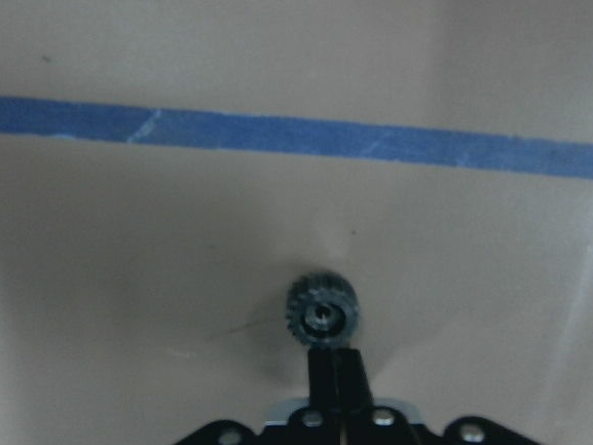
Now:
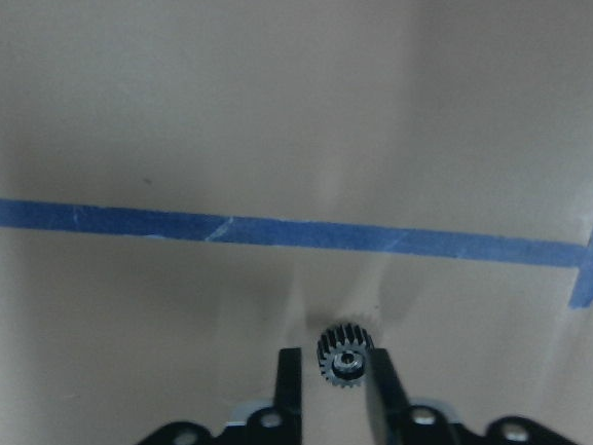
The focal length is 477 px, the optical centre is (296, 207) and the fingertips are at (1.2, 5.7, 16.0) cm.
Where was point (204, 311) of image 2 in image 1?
[134, 239]
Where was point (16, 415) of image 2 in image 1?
out of view
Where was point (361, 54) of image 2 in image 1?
out of view
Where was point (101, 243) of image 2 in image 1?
out of view
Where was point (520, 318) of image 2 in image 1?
[541, 248]
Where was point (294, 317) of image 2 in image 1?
[249, 247]
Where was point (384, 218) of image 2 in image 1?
[360, 111]
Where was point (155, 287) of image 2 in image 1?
[71, 205]
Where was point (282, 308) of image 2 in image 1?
[233, 236]
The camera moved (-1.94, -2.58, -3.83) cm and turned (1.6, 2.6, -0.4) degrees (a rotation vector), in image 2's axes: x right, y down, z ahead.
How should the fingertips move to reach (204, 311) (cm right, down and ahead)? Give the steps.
In image 1: (134, 239)
Lens distortion: small
With the camera's turn undone = (134, 239) rotated by (-1.6, -2.6, 0.4) degrees = (109, 252)
Parallax in x = 109 - 204 = -95 px
Pixels from centre = 109 - 296 = -187 px
Depth = (focal length · move right - pixels from centre · move ahead) / parallax = (477 · (-1.94) - (-187) · (-3.83)) / (-95) = (-925.38 - 716.21) / (-95) = -1641.59 / (-95) = 17.3 cm
Right of the camera = (x - centre x) · depth / focal length = (204 - 296) · 17.3 / 477 = -3.3 cm
Down from the camera = (y - centre y) · depth / focal length = (311 - 207) · 17.3 / 477 = 3.8 cm
From the fingertips = (right, down, depth) - fingertips = (-3.3, 3.8, 17.3) - (1.2, 5.7, 16.0) = (-4.5, -1.9, 1.3) cm
Between the fingers? no
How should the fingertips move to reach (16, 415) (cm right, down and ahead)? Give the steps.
In image 1: out of view, so can't triangulate
Estimated depth ≈ 18.3 cm
Right of the camera = (x - centre x) · depth / focal length = (16 - 296) · 18.3 / 477 = -10.7 cm
Down from the camera = (y - centre y) · depth / focal length = (415 - 207) · 18.3 / 477 = 8.0 cm
From the fingertips = (right, down, depth) - fingertips = (-10.7, 8.0, 18.3) - (1.2, 5.7, 16.0) = (-11.9, 2.3, 2.3) cm
Between the fingers? no
